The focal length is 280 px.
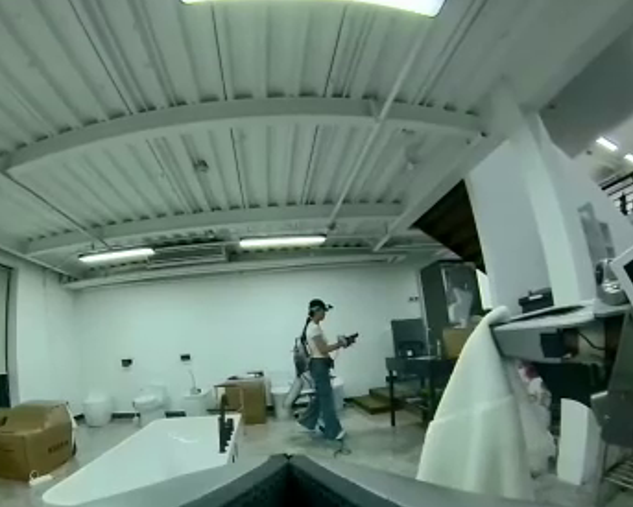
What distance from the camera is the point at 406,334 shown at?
16.308 feet

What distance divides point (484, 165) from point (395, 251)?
251.9 cm

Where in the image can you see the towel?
(484, 412)

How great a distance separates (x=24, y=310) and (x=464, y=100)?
6.11m

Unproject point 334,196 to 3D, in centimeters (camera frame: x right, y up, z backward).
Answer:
(24.1, 74.7, -373.8)

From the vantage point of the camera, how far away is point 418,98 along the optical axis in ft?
7.38

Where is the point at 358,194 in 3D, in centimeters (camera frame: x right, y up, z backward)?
(55.7, 78.4, -378.8)

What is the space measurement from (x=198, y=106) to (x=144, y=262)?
11.490ft

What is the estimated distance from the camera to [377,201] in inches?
158.54

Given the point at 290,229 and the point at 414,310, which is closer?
the point at 290,229

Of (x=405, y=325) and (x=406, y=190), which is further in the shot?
(x=405, y=325)

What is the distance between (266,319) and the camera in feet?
15.77

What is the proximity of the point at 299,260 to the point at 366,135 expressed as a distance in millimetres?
2631

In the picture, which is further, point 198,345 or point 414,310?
point 414,310

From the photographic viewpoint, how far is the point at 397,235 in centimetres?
490.2

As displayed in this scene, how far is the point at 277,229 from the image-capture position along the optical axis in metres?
4.47

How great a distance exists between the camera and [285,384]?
14.433 ft

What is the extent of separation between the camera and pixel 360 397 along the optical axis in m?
4.56
